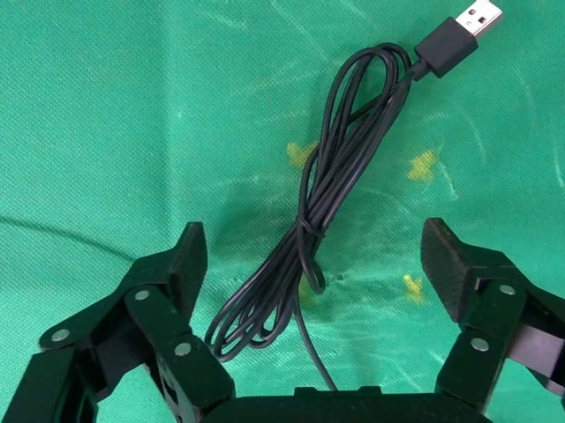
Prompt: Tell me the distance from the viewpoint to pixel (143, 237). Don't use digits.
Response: Sixteen centimetres

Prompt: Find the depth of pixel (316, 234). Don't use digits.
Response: Sixteen centimetres

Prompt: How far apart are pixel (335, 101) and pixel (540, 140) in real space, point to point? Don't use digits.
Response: Ten centimetres

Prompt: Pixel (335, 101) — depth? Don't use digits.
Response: Sixteen centimetres

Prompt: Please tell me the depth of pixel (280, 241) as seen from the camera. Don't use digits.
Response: Seventeen centimetres

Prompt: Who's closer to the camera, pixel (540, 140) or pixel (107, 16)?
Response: Pixel (107, 16)

